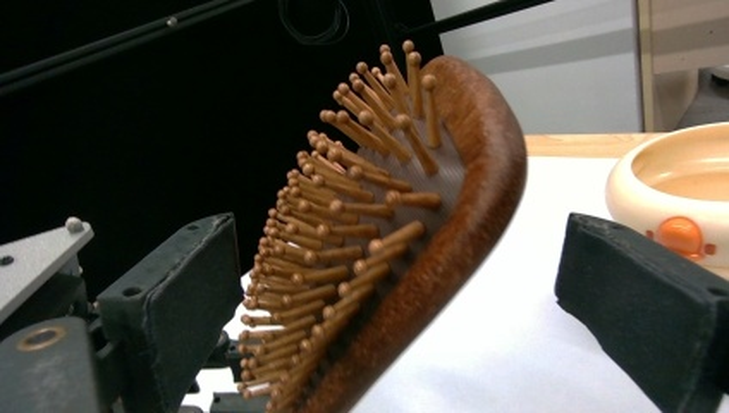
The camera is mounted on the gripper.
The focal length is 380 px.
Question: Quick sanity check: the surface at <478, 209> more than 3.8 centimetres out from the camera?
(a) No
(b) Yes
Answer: (b)

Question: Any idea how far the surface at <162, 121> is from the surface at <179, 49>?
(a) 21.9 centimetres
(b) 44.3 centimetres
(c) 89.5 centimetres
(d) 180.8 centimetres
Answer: (a)

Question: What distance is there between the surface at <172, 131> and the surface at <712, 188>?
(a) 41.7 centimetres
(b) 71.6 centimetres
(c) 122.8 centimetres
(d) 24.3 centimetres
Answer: (c)

